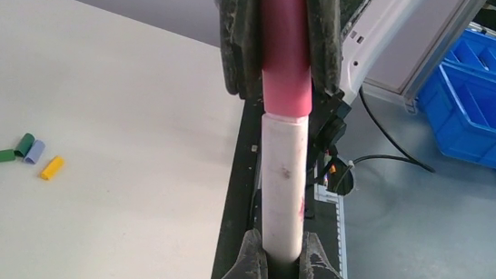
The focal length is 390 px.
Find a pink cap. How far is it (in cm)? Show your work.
Location: (287, 87)
Endpoints: (263, 50), (308, 49)
Apparent size = sqrt((308 - 263)**2 + (50 - 49)**2) = 45 px
True size ~ 1.0 cm
Depth = focal length * true size / apparent size = 390 * 1.0 / 45 = 8.7 cm
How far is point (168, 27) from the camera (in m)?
0.726
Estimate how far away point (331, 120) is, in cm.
48.1
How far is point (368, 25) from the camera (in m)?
0.445
